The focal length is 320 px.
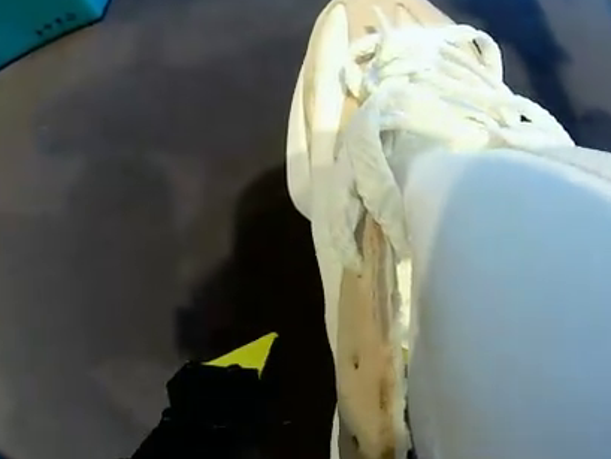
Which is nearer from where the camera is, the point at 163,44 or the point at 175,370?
the point at 175,370

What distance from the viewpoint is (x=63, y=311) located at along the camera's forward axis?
15.3 centimetres

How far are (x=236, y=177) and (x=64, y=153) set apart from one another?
13.0 cm

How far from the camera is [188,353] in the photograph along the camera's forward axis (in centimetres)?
15.2

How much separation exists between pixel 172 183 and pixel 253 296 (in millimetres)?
75

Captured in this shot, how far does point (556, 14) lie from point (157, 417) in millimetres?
465

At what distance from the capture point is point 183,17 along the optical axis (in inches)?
6.86

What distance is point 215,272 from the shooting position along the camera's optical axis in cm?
15.7

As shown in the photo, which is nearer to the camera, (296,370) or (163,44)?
(296,370)

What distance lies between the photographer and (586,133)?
0.546ft

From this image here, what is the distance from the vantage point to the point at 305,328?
0.154m

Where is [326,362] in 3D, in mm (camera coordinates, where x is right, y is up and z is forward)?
(10, -68, 152)

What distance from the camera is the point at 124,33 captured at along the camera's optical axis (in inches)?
6.84

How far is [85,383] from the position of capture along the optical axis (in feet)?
0.487

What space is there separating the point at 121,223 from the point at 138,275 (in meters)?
0.031

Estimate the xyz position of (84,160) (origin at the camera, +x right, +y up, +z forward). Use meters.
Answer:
(-0.143, 0.042, 0.163)

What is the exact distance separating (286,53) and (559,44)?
24.5 centimetres

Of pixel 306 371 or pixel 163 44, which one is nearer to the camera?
pixel 306 371

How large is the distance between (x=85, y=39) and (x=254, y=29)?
14.8cm

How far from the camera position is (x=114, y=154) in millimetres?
164

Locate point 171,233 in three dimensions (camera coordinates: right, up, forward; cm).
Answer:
(-7.2, -0.3, 15.9)
